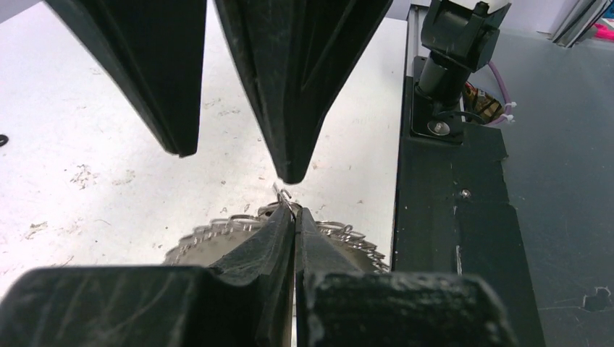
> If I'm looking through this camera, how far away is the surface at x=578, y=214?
35.8 cm
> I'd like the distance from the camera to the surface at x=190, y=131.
13.6 cm
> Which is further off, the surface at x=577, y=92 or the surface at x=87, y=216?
the surface at x=577, y=92
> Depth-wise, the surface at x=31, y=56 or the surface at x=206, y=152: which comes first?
the surface at x=206, y=152
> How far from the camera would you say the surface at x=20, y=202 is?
32.6 cm
